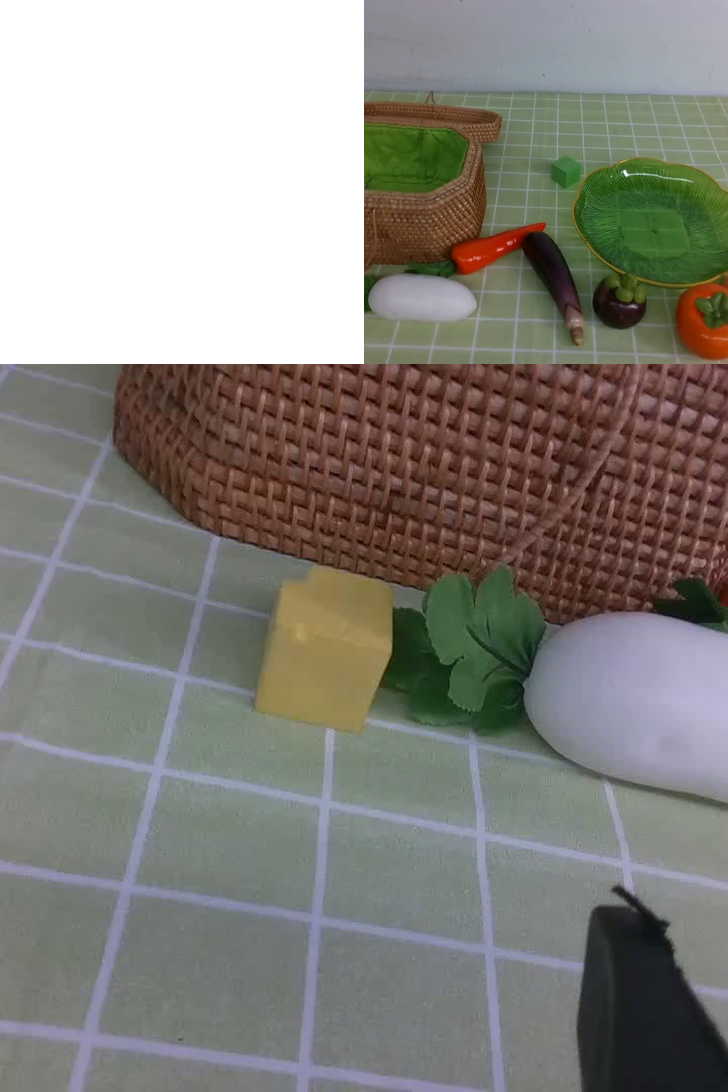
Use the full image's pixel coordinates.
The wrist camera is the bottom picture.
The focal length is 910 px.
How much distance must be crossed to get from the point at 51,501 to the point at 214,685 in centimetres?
9.3

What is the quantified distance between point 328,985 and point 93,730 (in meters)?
0.09

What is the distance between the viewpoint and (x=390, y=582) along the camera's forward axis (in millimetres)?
330

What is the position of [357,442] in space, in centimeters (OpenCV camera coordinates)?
(-0.2, -9.1, 29.5)

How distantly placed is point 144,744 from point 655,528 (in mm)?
183

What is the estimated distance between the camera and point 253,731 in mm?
265

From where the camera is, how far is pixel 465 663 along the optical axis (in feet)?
0.90

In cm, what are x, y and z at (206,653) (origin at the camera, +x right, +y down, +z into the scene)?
(-4.9, -2.3, 28.3)

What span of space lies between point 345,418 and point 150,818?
14.2 centimetres

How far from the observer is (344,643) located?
0.831ft

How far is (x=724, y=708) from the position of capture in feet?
0.89

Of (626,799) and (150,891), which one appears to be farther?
(626,799)

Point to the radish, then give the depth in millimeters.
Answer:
[701,714], 270 millimeters

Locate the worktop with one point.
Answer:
(27, 818)

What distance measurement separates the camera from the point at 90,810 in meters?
0.23

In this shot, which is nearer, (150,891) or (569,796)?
(150,891)

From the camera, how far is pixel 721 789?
29.0 cm

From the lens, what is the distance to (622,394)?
0.28 meters

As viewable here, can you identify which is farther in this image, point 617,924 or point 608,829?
point 608,829
